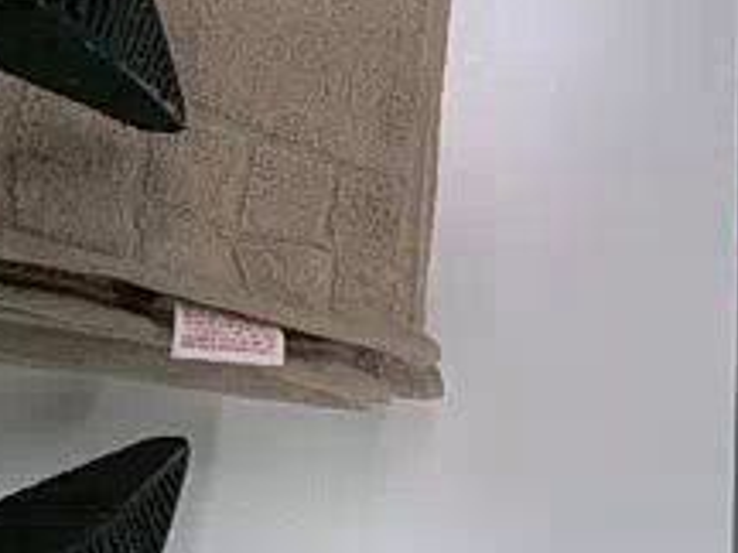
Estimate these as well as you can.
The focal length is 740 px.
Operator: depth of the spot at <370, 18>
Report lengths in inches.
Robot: approx. 10.0 in
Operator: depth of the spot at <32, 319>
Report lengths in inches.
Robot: approx. 7.3 in
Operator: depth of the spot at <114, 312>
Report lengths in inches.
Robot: approx. 7.7 in
